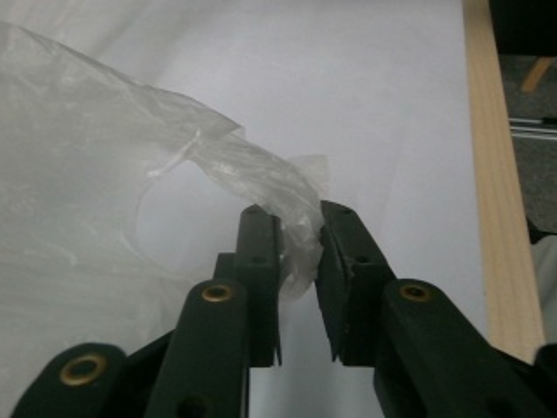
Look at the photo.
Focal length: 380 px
1. From this vantage point, how far off is the spot at pixel (256, 286)?
About 7.5 centimeters
2. From this vantage point, how far off is the spot at pixel (383, 190)?
About 16.3 centimeters
3. From this vantage point, how far off is the spot at pixel (161, 21)?
About 26.4 centimeters
4. From this vantage point, how far off is the spot at pixel (192, 26)?
About 25.7 centimeters
5. From this vantage point, how far off is the spot at pixel (307, 368)?
About 11.9 centimeters
6. From this vantage point, how far off is the spot at pixel (56, 164)?
About 17.3 centimeters
